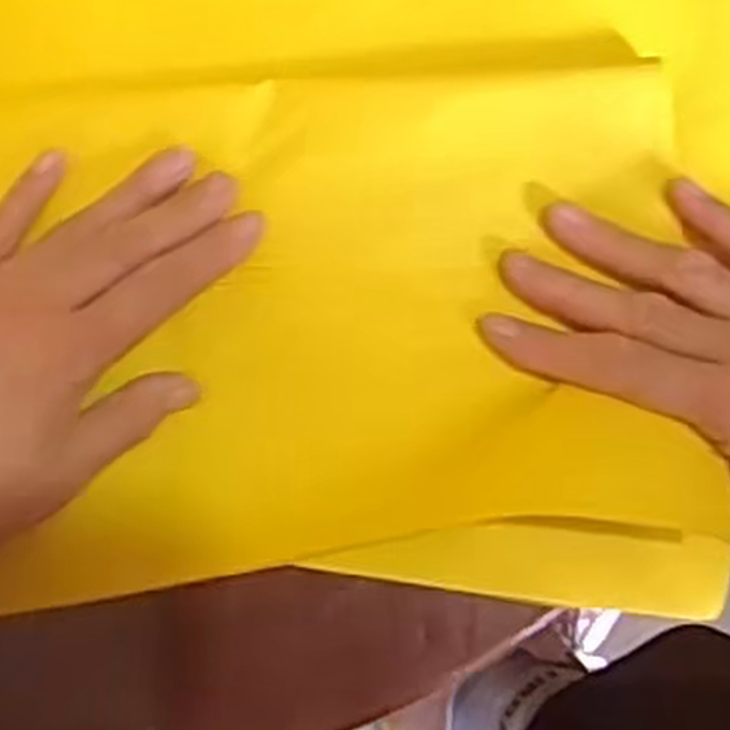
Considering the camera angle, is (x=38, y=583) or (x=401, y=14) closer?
(x=38, y=583)

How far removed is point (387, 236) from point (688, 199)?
116mm

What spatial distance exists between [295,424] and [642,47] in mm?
203

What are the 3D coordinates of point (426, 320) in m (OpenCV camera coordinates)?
(0.023, -0.018, 0.417)

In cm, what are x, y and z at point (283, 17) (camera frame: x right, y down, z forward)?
(-3.2, -13.9, 41.8)

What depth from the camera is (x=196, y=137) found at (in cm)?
41.2

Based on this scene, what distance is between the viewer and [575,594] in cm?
42.9

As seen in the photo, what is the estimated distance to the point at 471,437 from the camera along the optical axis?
0.413 m

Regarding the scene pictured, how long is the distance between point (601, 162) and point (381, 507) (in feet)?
0.518

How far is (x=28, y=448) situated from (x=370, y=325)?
0.443ft

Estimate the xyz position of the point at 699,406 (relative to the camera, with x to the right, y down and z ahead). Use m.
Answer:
(0.115, 0.012, 0.390)

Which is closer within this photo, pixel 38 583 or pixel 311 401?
pixel 38 583

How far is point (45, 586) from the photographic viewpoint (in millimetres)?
364

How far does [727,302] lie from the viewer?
1.292 feet

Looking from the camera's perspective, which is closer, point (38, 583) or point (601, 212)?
point (38, 583)

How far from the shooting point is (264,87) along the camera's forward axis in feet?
1.361

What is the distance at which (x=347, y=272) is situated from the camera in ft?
1.366

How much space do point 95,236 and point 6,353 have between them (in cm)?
5.6

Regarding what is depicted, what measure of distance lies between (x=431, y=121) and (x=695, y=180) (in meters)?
0.104

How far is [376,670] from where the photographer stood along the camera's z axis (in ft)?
1.347

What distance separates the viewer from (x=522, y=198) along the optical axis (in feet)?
1.391
